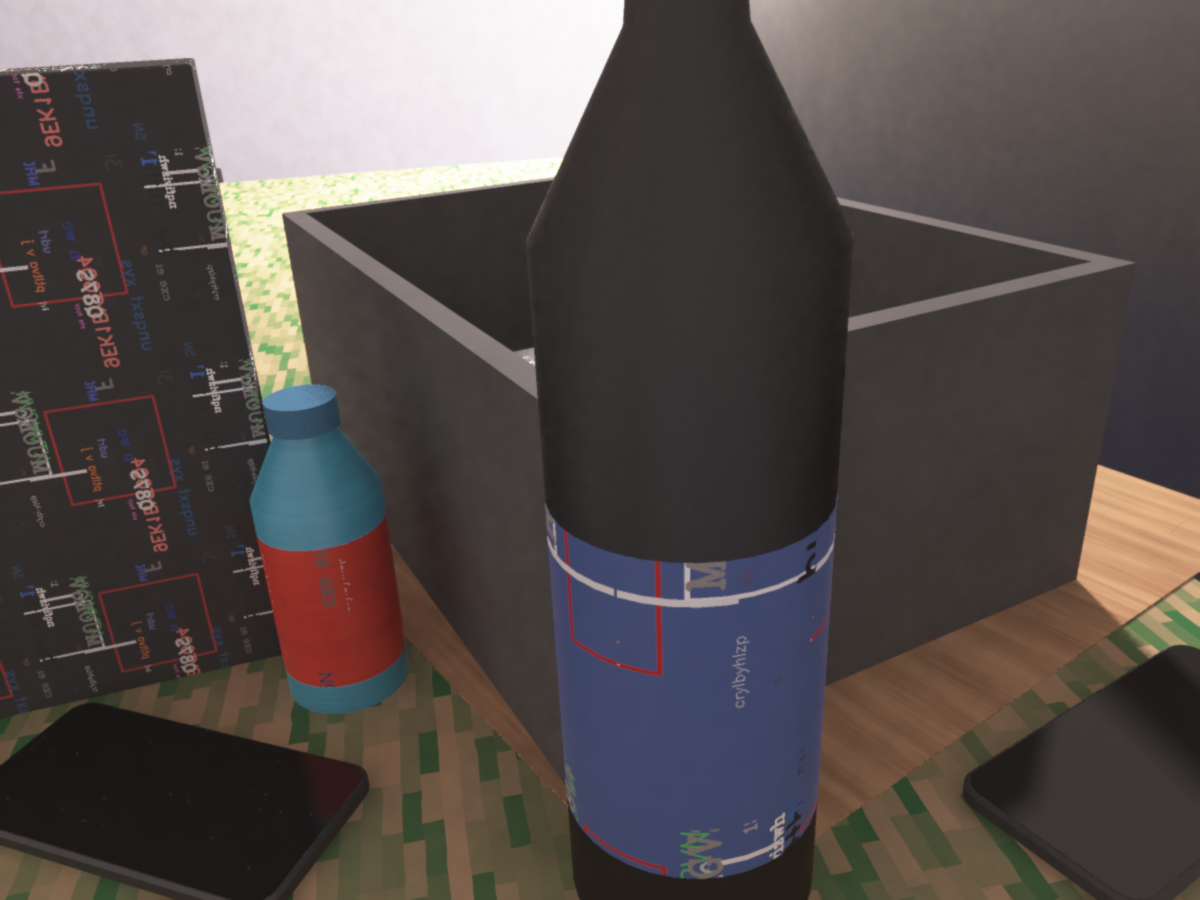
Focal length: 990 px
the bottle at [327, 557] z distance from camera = 420mm
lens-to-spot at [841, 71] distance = 1407mm
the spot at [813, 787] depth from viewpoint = 325mm
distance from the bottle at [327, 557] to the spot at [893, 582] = 251mm
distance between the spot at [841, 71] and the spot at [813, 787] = 1289mm
